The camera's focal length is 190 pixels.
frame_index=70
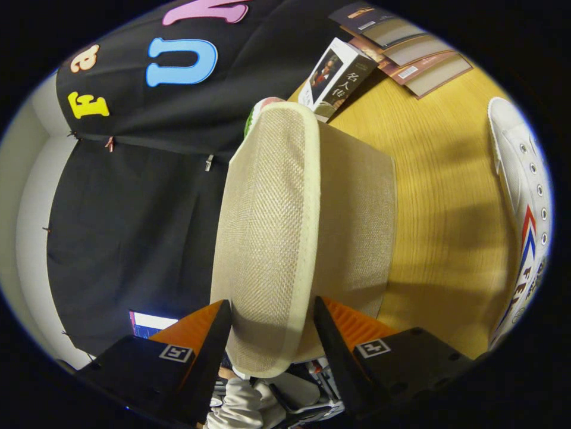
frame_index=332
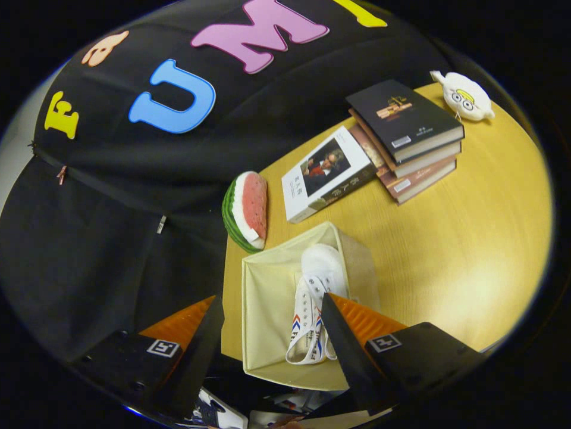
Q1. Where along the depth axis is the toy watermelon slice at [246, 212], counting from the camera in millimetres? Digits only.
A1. 577

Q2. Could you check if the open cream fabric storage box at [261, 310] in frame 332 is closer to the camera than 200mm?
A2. No.

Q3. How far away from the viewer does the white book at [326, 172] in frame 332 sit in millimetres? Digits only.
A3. 469

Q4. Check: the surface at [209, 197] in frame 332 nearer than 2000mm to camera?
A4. Yes.

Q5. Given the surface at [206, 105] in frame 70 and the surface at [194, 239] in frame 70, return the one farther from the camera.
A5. surface at [194, 239] in frame 70

